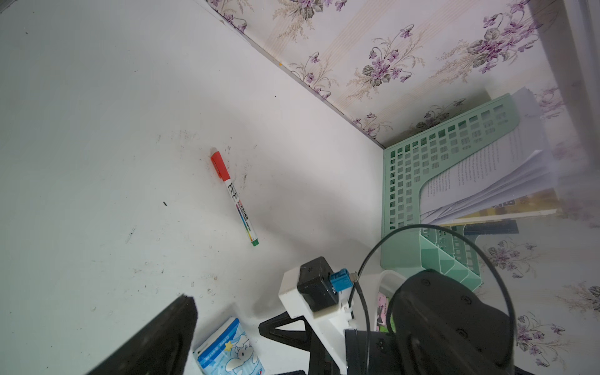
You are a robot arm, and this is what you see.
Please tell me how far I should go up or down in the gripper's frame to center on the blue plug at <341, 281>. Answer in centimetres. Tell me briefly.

Go 7.6 cm down.

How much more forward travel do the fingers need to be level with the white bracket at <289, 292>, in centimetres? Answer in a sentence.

Depth-wise, along the approach, the white bracket at <289, 292> lies in front of the fingers by 6.7 cm.

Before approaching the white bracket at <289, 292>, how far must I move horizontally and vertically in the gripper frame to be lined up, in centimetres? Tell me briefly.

Go 0.6 cm left and 7.9 cm down.

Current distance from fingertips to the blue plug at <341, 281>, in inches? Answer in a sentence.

The blue plug at <341, 281> lies roughly 4.5 in from the fingertips.

